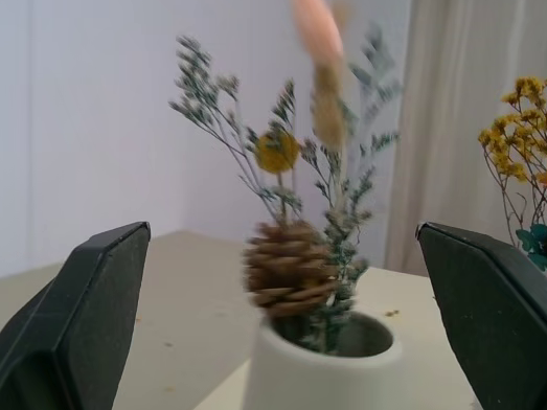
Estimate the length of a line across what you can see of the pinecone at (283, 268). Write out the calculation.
Physical span ≈ 3.4 cm
Opposite edges: (247, 272), (331, 265)
Span in the image = √((331 − 247)² + (272 − 265)²) = 84 px
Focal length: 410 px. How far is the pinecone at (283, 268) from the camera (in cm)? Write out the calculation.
Distance = focal length × physical span ÷ span in the image = 410 × 3.4 ÷ 84 = 16.6 cm
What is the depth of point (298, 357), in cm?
14.6
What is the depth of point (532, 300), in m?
0.07
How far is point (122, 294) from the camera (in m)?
0.08
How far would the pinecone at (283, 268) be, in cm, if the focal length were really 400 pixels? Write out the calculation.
Distance = focal length × physical span ÷ span in the image = 400 × 3.4 ÷ 84 = 16.2 cm
